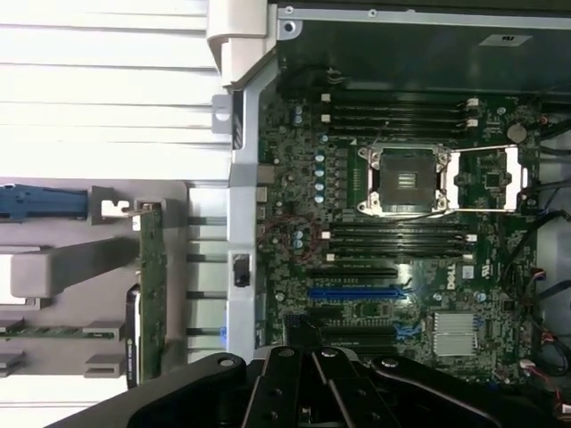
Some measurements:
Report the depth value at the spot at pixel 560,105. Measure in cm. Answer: 37.2 cm
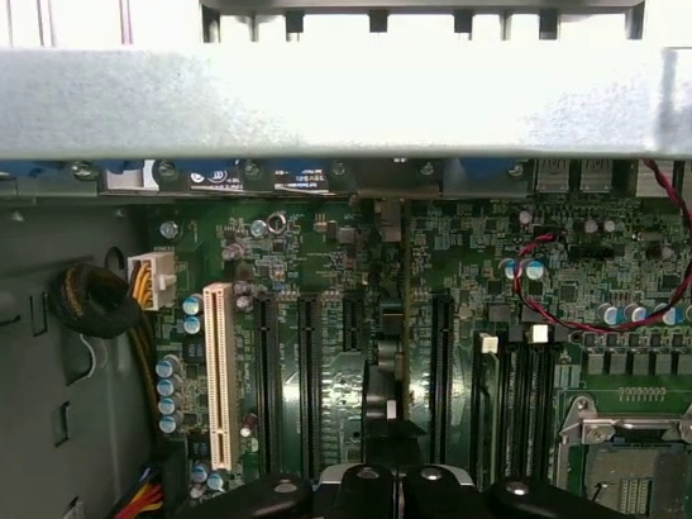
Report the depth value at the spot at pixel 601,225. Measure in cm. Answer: 21.8 cm
